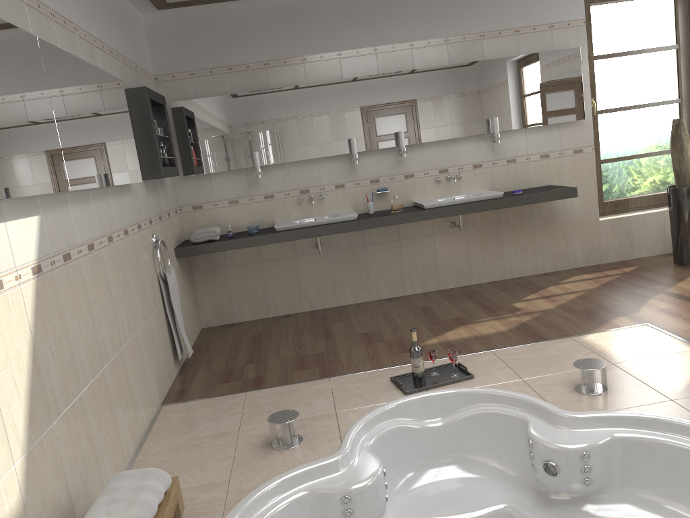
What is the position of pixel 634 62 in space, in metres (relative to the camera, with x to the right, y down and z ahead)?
(2.59, -1.76, 5.36)

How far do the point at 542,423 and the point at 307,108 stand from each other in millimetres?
3163

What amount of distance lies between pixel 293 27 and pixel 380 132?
110 cm

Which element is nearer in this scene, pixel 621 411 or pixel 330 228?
pixel 621 411

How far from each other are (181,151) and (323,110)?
121cm

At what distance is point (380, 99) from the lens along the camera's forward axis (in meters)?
4.94

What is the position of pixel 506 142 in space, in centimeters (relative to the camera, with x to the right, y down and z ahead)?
(140, -101, 517)

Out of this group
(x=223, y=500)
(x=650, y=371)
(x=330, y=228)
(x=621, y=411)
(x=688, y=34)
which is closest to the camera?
(x=223, y=500)

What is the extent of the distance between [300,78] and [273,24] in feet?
1.54

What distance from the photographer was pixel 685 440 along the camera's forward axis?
2444 millimetres

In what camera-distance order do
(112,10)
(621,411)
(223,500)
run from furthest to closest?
(112,10)
(621,411)
(223,500)

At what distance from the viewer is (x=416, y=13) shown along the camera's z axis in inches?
194

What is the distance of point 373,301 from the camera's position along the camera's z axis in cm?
525

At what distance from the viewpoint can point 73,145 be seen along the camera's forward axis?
8.27 ft

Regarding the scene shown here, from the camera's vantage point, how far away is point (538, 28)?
5048 mm

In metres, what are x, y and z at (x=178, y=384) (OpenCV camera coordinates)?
(-1.08, 0.81, 3.85)

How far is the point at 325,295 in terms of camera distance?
5.24m

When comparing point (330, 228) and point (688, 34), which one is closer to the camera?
point (330, 228)

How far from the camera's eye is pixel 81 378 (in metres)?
2.43

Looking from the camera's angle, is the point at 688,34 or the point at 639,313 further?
the point at 688,34

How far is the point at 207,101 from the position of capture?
4.82 metres

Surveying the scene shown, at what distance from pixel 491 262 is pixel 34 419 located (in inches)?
162

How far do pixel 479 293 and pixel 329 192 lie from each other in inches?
60.2
